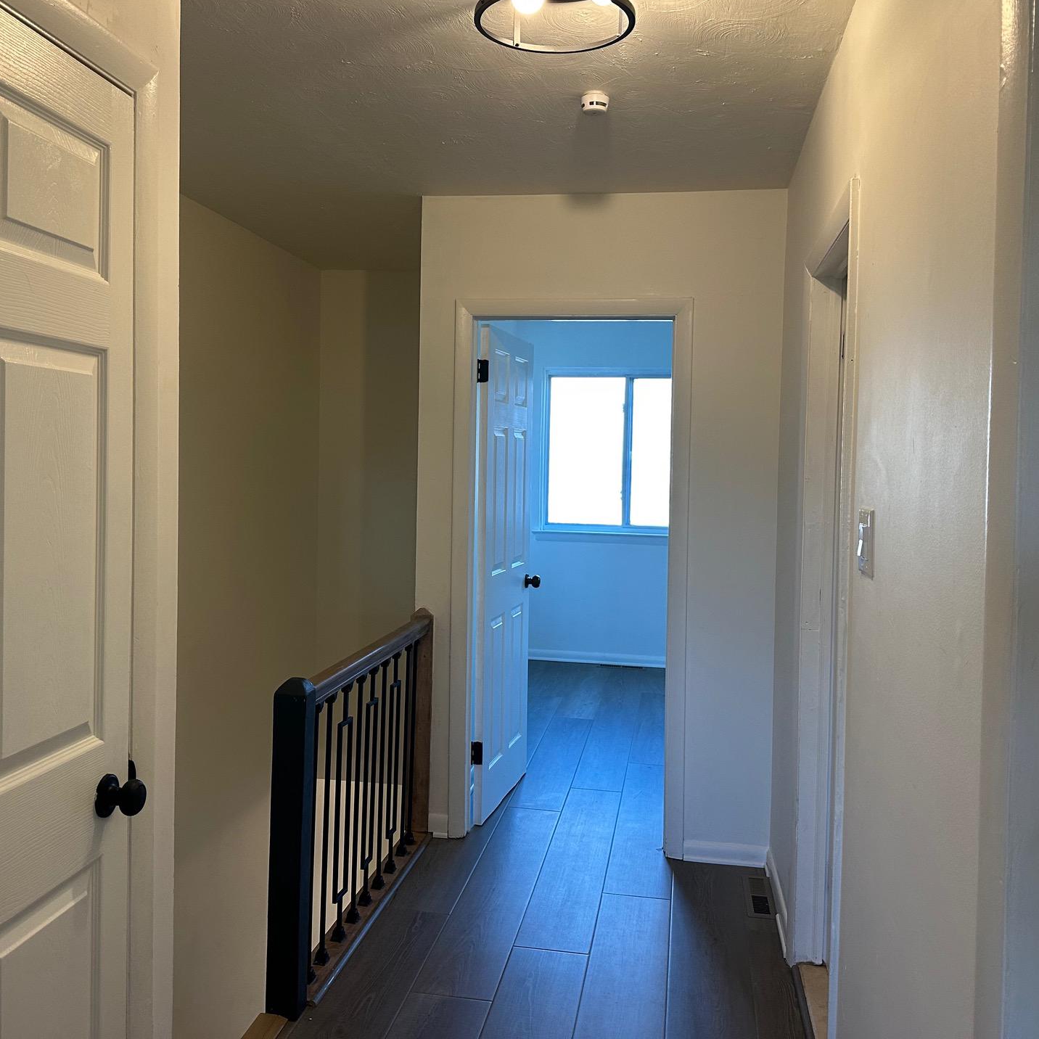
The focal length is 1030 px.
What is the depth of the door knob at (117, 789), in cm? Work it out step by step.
Endpoints: (130, 758), (130, 817)
True size ≈ 9.3 cm
Apparent size = 817 − 758 = 59 px
Depth = focal length × true size / apparent size = 1030 × 9.3 / 59 = 162.4 cm
